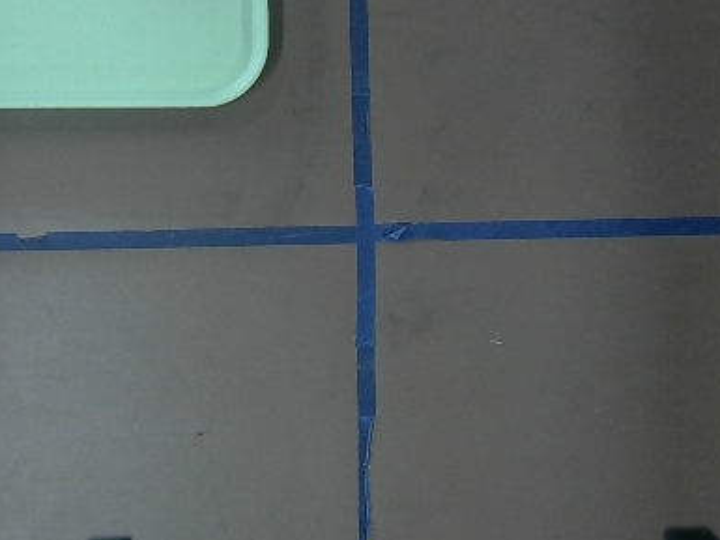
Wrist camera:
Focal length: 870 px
Quick one: depth of the point at (561, 197)? Tell me briefly. The depth is 48.6 cm.
From this vantage point, how far off is the point at (115, 298)? Tell me briefly. Around 47.9 cm.
What's the distance from my viewpoint to the point at (172, 361)? Tell me briefly. 48.5 cm from the camera.
Tell me if the point at (593, 490) is nearer to the camera than 30 cm. Return a boolean. false
